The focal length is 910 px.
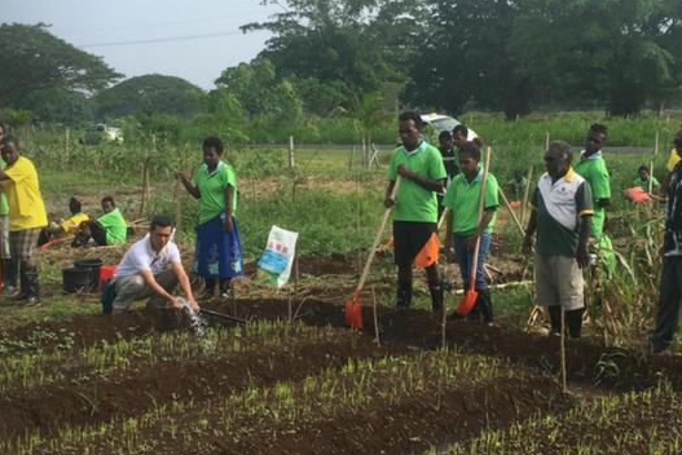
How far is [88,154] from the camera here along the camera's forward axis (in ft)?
71.1

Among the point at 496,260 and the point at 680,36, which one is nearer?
the point at 496,260

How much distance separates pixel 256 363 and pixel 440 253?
4.57 meters

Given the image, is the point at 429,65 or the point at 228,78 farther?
the point at 429,65

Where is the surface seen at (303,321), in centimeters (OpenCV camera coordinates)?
(-30, 75, 735)

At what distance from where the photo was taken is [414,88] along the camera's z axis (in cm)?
4492

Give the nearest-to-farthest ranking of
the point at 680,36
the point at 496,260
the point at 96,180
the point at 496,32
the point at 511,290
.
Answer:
the point at 511,290, the point at 496,260, the point at 96,180, the point at 680,36, the point at 496,32

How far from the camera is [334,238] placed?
36.7 ft

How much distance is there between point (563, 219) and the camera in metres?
6.08

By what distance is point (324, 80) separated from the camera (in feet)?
137

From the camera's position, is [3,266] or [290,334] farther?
[3,266]

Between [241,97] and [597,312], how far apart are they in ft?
74.9

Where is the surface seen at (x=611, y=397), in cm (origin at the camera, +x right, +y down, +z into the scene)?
(158, 99, 531)

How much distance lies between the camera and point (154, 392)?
5.41 meters

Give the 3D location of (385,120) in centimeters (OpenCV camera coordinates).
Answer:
(77, -186, 1590)

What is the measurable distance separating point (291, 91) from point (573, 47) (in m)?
17.0

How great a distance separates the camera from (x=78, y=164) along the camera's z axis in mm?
21820

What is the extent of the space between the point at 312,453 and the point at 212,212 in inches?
147

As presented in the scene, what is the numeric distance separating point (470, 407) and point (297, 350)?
1.52m

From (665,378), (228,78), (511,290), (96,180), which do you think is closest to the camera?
(665,378)

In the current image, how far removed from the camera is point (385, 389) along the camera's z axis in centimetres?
534

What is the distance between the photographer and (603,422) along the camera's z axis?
4.78 m

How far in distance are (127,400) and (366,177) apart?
42.6 feet
